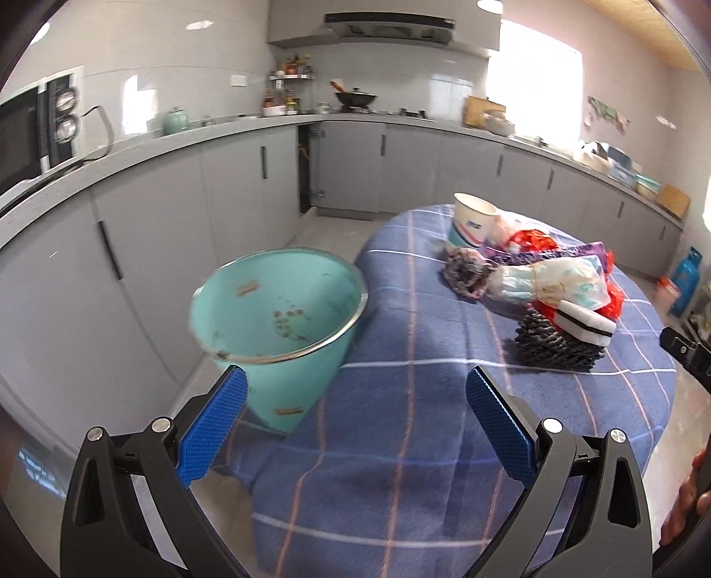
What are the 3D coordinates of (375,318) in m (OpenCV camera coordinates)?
(0.020, 0.026, 0.275)

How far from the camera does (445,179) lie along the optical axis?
1708 mm

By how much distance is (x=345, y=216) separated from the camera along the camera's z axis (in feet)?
6.591

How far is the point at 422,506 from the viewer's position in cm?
17.3

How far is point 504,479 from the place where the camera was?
0.515 feet

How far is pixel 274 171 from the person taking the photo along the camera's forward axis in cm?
116.5

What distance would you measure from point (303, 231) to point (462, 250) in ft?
5.129

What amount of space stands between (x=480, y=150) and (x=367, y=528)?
196.5cm

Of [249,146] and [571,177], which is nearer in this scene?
[249,146]

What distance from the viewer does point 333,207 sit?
1986mm

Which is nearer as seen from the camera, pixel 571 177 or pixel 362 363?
pixel 362 363

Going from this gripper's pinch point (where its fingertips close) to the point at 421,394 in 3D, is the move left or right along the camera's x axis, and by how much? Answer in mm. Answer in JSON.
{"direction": "right", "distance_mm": 57}

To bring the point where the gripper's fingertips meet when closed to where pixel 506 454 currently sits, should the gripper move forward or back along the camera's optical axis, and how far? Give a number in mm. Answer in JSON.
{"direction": "back", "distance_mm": 62}

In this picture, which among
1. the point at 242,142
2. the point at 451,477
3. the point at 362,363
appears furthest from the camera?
the point at 242,142

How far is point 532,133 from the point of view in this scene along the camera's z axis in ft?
5.753

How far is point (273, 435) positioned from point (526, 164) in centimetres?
205.6

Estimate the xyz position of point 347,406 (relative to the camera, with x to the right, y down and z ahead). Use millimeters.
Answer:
(-8, 108, 245)

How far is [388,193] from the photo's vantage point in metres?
1.853

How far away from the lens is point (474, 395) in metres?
0.099

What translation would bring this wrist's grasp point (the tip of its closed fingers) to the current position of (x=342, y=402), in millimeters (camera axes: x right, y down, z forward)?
(-13, 70, 118)

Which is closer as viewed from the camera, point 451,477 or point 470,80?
point 451,477

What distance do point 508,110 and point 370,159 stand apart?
4.511 ft

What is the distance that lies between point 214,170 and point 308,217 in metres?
1.126

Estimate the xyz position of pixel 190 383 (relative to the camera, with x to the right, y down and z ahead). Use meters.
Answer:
(-0.574, 0.314, 0.791)

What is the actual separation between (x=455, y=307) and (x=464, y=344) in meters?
0.058

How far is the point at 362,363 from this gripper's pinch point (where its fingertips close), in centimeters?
12.7

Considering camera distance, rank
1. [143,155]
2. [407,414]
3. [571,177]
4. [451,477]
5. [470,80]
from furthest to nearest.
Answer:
[470,80] → [571,177] → [143,155] → [407,414] → [451,477]
